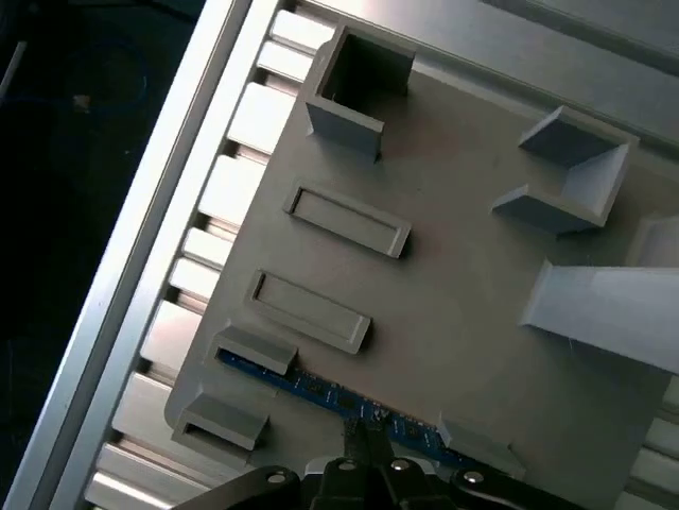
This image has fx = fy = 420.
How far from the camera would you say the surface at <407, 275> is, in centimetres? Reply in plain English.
The depth of the surface at <407, 275> is 20.1 centimetres.
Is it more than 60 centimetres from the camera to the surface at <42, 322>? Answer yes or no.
yes
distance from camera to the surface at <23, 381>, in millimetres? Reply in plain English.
The surface at <23, 381> is at a depth of 1052 millimetres.
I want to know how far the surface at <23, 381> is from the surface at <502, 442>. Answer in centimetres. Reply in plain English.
Measured in 3D, the distance from the surface at <23, 381> to the surface at <502, 442> is 124.0 centimetres.
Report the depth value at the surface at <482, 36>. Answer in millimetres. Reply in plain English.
The camera is separated from the surface at <482, 36> by 207 millimetres.
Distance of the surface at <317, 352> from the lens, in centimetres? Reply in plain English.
The range from the camera to the surface at <317, 352> is 20.4 centimetres.
